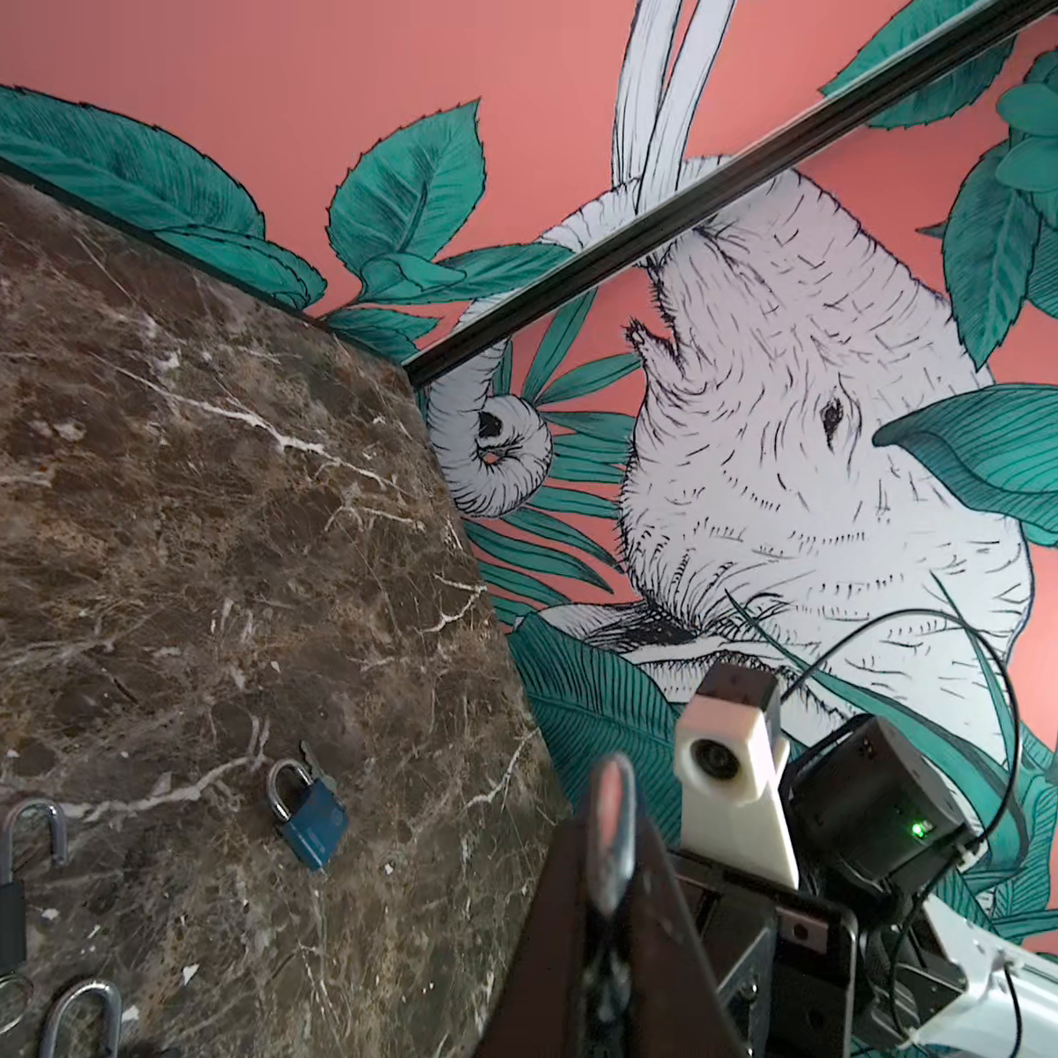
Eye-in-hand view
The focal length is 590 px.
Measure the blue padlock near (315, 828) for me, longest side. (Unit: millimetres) 63 millimetres or so.
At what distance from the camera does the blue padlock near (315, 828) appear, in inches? About 14.4 inches from the camera.
